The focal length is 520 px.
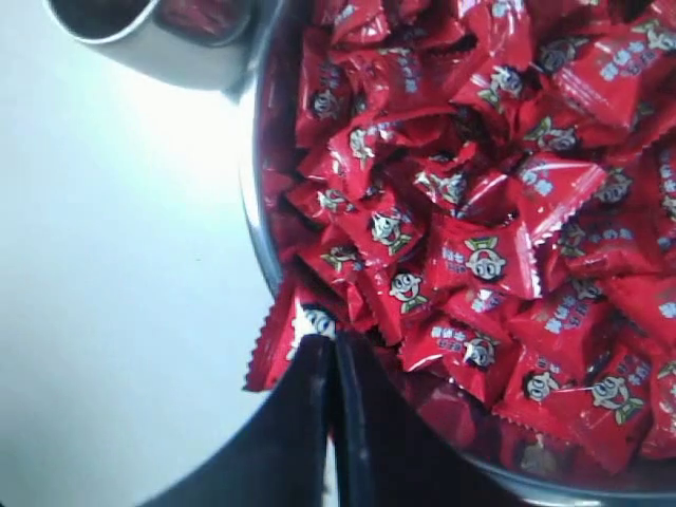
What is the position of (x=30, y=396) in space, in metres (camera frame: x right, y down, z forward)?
(-0.187, 0.101, 0.320)

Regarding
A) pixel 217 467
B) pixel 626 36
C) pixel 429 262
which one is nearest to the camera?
pixel 217 467

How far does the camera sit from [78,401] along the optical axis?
0.30m

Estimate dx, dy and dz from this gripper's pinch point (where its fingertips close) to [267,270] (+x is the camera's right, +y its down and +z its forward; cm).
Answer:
(-2.6, -1.7, 8.1)

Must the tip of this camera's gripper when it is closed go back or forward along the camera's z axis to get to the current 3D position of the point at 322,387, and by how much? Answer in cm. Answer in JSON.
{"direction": "back", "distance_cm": 3.0}

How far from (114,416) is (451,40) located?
25.8cm

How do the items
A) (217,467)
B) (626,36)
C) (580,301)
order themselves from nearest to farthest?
1. (217,467)
2. (626,36)
3. (580,301)

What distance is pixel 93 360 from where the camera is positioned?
296mm

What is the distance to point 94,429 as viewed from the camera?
297mm

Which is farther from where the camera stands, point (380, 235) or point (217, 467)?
point (380, 235)

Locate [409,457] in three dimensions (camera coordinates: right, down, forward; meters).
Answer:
(0.010, 0.030, 0.069)

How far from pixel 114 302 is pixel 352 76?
18.4 cm

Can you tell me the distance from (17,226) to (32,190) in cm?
2.6

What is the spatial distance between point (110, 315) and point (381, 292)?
6.71 inches

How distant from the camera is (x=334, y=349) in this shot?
106mm

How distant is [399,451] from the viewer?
0.07 meters

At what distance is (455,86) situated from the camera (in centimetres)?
18.0

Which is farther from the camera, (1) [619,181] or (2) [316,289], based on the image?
(2) [316,289]

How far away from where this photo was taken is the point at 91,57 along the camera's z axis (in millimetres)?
290

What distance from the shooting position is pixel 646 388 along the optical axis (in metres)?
0.17

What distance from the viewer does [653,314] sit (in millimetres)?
163

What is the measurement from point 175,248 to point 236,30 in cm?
12.0

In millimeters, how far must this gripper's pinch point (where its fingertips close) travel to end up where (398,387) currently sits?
84

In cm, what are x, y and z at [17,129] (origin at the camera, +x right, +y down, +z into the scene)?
(-19.3, -6.2, 31.9)

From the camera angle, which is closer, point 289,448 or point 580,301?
point 289,448

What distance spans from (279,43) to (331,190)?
60mm

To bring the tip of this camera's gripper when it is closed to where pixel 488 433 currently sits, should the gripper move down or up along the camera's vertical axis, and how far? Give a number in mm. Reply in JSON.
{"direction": "down", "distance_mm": 39}
